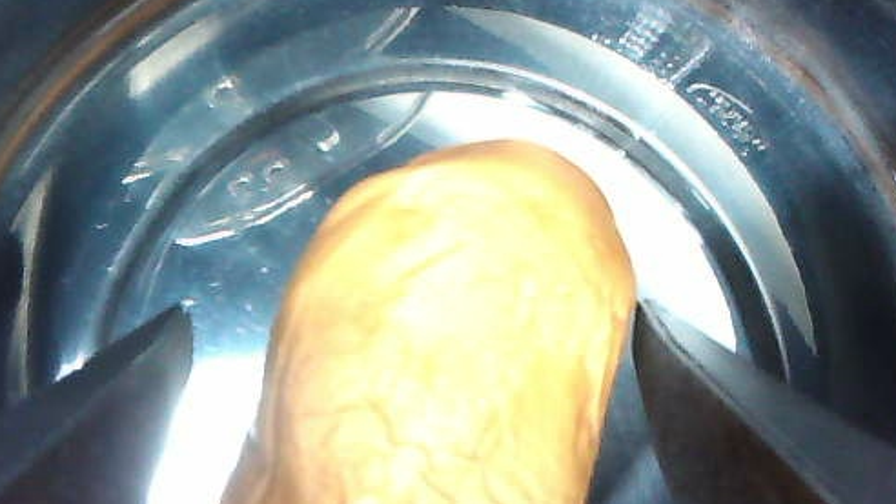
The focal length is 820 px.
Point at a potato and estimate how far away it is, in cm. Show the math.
Pixel: (452, 326)
Endpoints: (274, 327), (599, 435)
Apparent size = √((599 − 274)² + (435 − 327)²) = 342 px
True size ≈ 4.3 cm
Distance from the camera = focal length × true size / apparent size = 820 × 4.3 / 342 = 10.3 cm
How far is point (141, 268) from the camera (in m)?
0.178
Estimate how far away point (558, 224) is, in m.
0.106
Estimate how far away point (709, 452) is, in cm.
10.1
